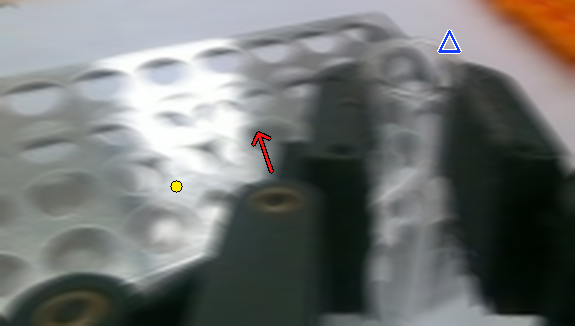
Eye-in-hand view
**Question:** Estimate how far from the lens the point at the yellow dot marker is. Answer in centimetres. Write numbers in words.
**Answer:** nineteen centimetres

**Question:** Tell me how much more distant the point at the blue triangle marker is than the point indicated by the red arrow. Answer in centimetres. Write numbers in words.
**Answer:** eighteen centimetres

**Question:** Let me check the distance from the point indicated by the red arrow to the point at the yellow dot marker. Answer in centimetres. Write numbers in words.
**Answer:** four centimetres

